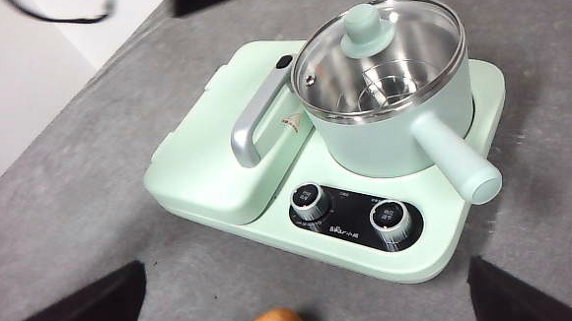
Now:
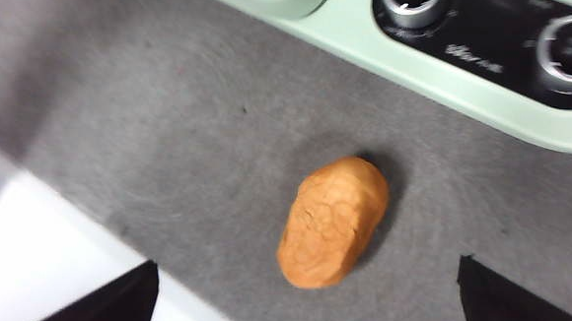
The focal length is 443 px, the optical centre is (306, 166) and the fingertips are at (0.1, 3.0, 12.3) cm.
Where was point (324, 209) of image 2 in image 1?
out of view
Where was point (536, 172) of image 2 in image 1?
[407, 311]
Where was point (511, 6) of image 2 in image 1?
[358, 202]
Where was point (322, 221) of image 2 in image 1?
out of view
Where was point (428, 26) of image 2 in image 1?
[319, 218]
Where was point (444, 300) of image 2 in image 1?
out of view
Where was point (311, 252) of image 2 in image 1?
out of view
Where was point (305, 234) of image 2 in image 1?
out of view
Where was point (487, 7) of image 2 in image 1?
[348, 205]
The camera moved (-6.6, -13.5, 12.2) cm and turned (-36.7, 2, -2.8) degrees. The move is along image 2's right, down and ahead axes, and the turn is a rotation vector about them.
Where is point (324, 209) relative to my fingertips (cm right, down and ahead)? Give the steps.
In image 1: out of view, so can't triangulate
Estimated depth ≈ 26.9 cm
Right of the camera = (x − centre x) × depth / focal length = (324 − 306) × 26.9 / 443 = 1.1 cm
Down from the camera = (y − centre y) × depth / focal length = (209 − 166) × 26.9 / 443 = 2.6 cm
From the fingertips = (right, down, depth) − fingertips = (1.1, 2.6, 26.9) − (0.1, 3.0, 12.3) = (1.0, -0.4, 14.6) cm
Would the fingertips close on that exact spot? no
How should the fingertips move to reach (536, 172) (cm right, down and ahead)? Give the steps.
In image 1: (407, 311)
Lens distortion: small
Without the rotation = (407, 311) rotated by (36.7, -2, 2.8) degrees = (390, 22)
Disparity in y = 22 − 172 = -150 px
Pixels from centre = 22 − 166 = -144 px
Depth = (focal length × move down − pixels from centre × move ahead) / disparity = (443 × (-13.5) − (-144) × 12.2) / (-150) = (-5980.5 − (-1756.8)) / (-150) = -4223.7 / (-150) = 28.2 cm
Right of the camera = (x − centre x) × depth / focal length = (536 − 306) × 28.2 / 443 = 14.6 cm
Down from the camera = (y − centre y) × depth / focal length = (172 − 166) × 28.2 / 443 = 0.4 cm
From the fingertips = (right, down, depth) − fingertips = (14.6, 0.4, 28.2) − (0.1, 3.0, 12.3) = (14.5, -2.6, 15.9) cm
Would the fingertips close on that exact spot? no
